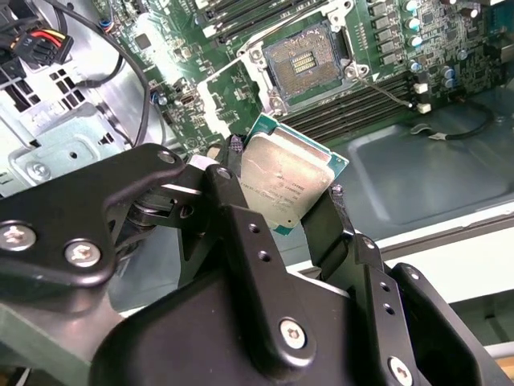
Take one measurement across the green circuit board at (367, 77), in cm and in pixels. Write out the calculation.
Real size ≈ 31.9 cm
Endpoints: (148, 77), (502, 77)
Apparent size = 502 − 148 = 354 px
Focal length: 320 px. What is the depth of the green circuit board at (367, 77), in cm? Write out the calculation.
Distance = focal length × real size ÷ apparent size = 320 × 31.9 ÷ 354 = 28.8 cm
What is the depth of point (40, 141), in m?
0.241
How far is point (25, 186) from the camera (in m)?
0.265
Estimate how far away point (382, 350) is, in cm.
7.2
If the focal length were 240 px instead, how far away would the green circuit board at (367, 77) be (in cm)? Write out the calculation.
Distance = focal length × real size ÷ apparent size = 240 × 31.9 ÷ 354 = 21.6 cm
